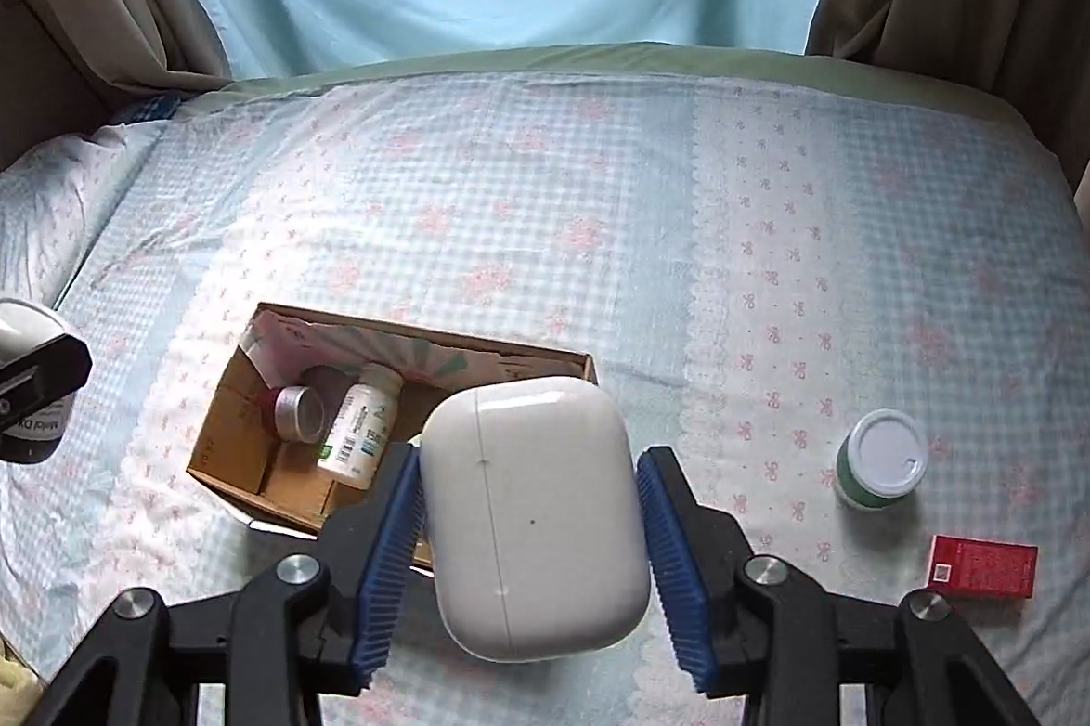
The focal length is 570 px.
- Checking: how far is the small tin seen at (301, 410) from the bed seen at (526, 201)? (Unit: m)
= 0.318
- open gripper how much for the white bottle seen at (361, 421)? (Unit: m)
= 0.049
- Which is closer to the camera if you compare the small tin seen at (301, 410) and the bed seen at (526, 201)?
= small tin
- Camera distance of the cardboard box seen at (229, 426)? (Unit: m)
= 0.452
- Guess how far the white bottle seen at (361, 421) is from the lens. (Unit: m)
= 0.462
